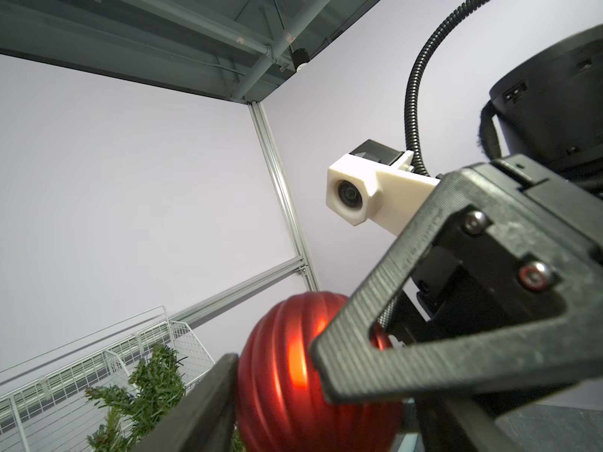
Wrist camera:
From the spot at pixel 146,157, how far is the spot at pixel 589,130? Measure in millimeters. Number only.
721

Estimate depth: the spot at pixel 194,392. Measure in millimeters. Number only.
76

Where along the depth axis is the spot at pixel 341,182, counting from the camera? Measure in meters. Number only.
0.148

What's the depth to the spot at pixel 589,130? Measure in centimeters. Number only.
10.1

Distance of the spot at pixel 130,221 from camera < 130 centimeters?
Yes.

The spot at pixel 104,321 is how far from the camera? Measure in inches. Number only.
19.8

